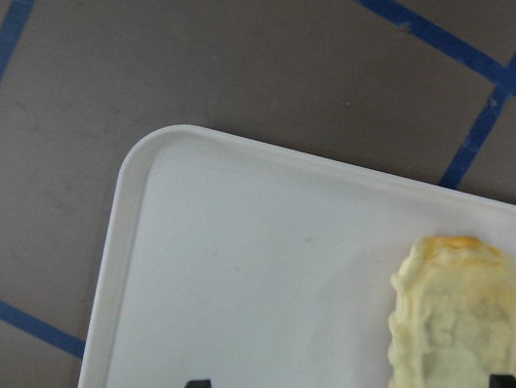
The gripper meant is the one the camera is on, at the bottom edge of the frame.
how much left or right till im lined up with the bread near x=460, y=321
Options: 0.057 m left | 0.057 m right

0.057 m right

Question for the scene: gripper goes 0.1 m ahead in its facing direction — is the bread near x=460, y=321 still beyond it?
Options: Yes | No

No

